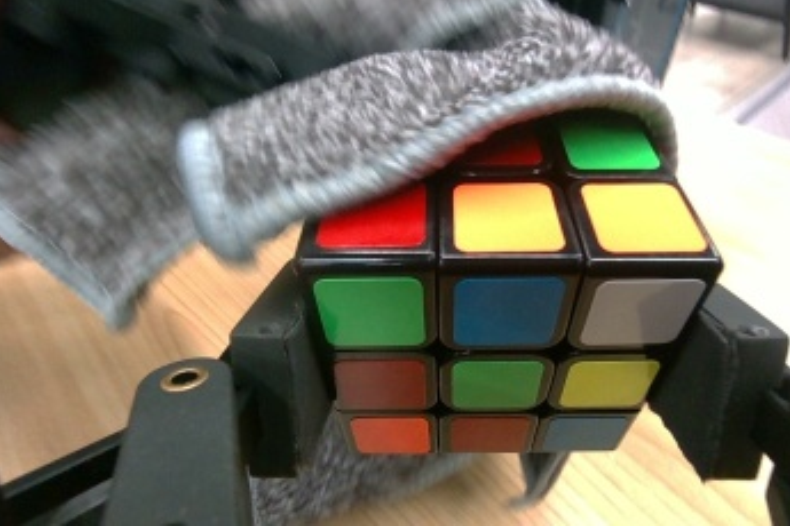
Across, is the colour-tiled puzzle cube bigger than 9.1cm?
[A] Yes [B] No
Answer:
B
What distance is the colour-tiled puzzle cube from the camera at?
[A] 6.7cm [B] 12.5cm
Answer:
A
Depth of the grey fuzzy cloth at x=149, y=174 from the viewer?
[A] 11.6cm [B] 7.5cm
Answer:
A
